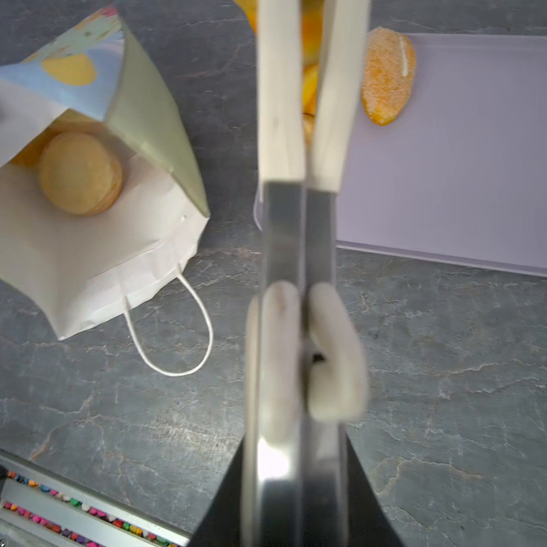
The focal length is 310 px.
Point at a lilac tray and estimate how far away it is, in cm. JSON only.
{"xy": [480, 183], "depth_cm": 35.2}
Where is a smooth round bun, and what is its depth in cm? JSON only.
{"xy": [79, 167], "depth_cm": 36.8}
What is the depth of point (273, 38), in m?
0.060
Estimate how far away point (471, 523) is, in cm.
29.8
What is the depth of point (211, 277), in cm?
38.4
